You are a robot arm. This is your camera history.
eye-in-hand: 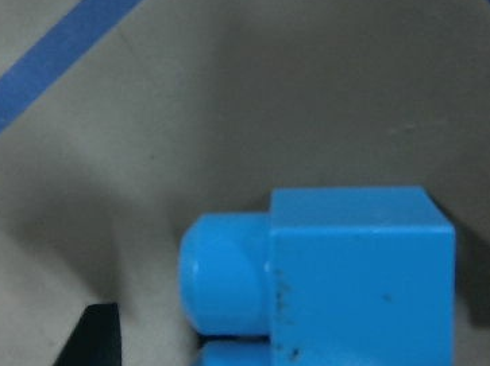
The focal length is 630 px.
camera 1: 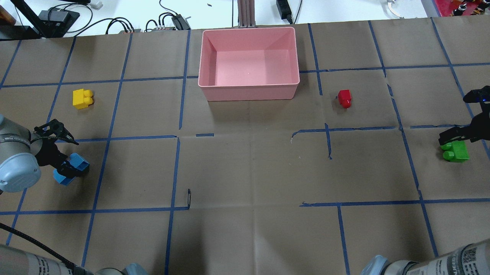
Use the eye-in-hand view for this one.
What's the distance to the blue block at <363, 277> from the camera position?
approx. 12.5 cm

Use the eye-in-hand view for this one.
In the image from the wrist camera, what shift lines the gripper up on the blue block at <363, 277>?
0.7 cm right and 2.4 cm up

